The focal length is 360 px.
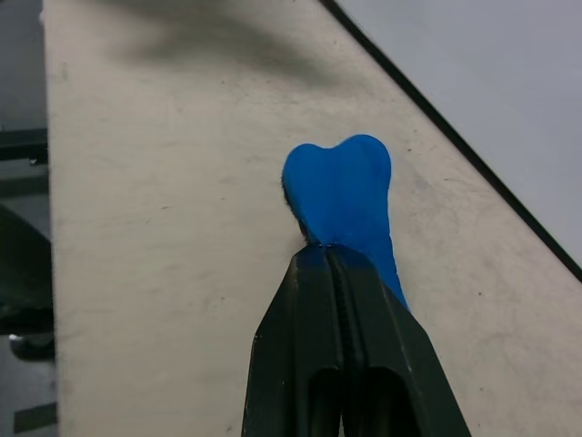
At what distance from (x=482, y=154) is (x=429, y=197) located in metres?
0.038

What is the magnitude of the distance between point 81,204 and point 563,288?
22.0cm

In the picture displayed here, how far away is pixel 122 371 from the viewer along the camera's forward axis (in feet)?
0.332

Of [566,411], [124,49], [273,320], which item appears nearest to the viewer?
[273,320]

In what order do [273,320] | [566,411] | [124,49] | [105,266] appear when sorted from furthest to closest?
[124,49] → [566,411] → [105,266] → [273,320]

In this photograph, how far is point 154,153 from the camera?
0.145m

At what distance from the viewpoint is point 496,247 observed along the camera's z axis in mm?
178

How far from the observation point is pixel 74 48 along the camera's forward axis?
16.2cm

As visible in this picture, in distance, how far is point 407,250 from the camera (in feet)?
0.515

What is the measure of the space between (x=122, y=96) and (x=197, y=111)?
33 millimetres

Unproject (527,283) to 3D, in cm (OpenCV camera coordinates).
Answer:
(11.7, 3.2, 17.2)

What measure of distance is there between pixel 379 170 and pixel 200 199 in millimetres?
74

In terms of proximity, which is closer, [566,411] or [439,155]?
[566,411]

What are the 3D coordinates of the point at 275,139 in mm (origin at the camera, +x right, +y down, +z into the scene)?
(-5, -37, 171)

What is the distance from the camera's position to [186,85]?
0.173m

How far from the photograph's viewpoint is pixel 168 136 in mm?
153

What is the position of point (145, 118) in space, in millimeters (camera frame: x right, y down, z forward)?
(-60, -43, 154)

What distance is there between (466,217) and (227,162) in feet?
0.408

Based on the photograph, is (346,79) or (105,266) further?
(346,79)

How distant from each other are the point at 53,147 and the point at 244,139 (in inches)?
2.97

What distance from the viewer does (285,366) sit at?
60mm

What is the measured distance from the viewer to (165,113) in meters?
0.159

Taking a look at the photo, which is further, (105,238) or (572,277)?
(572,277)
